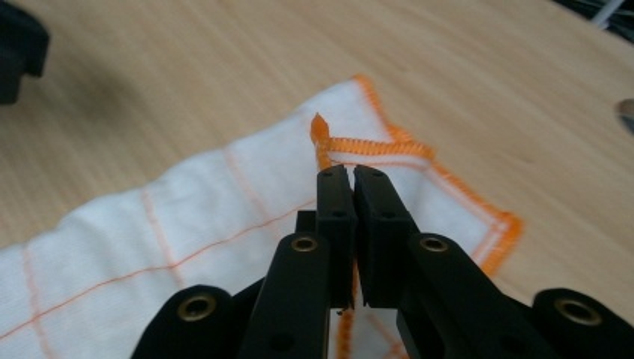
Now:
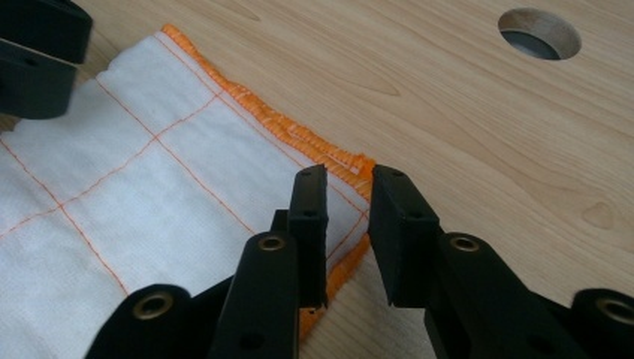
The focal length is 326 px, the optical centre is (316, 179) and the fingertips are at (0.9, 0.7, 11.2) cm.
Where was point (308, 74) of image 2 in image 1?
[453, 129]
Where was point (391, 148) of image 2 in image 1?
[527, 209]
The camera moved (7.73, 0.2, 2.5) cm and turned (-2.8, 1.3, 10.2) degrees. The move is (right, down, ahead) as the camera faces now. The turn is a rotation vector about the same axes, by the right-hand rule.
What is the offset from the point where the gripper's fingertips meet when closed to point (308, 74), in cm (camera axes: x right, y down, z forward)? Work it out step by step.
In image 1: (453, 129)
Lens distortion: small
With the camera's turn undone = (453, 129) rotated by (2.8, -1.3, -10.2) degrees = (433, 90)
Shift in x = 433 - 308 = 125 px
Pixels from centre = 433 - 316 = 117 px
Depth = (focal length × move right - pixels from centre × move ahead) / shift = (326 × 7.73 - 117 × 2.5) / 125 = (2519.98 - 292.5) / 125 = 2227.48 / 125 = 17.8 cm
Right of the camera = (x - centre x) × depth / focal length = (308 - 316) × 17.8 / 326 = -0.4 cm
Down from the camera = (y - centre y) × depth / focal length = (74 - 179) × 17.8 / 326 = -5.7 cm
From the fingertips = (right, down, depth) - fingertips = (-0.4, -5.7, 17.8) - (0.9, 0.7, 11.2) = (-1.3, -6.4, 6.6) cm
Would the fingertips close on that exact spot? no
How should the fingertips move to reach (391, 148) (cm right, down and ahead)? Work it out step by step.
In image 1: (527, 209)
Lens distortion: small
With the camera's turn undone = (527, 209) rotated by (2.8, -1.3, -10.2) degrees = (517, 156)
Shift in x = 517 - 391 = 126 px
Pixels from centre = 517 - 316 = 201 px
Depth = (focal length × move right - pixels from centre × move ahead) / shift = (326 × 7.73 - 201 × 2.5) / 126 = (2519.98 - 502.5) / 126 = 2017.48 / 126 = 16.0 cm
Right of the camera = (x - centre x) × depth / focal length = (391 - 316) × 16.0 / 326 = 3.7 cm
Down from the camera = (y - centre y) × depth / focal length = (148 - 179) × 16.0 / 326 = -1.5 cm
From the fingertips = (right, down, depth) - fingertips = (3.7, -1.5, 16.0) - (0.9, 0.7, 11.2) = (2.8, -2.2, 4.8) cm
Would the fingertips close on that exact spot? no
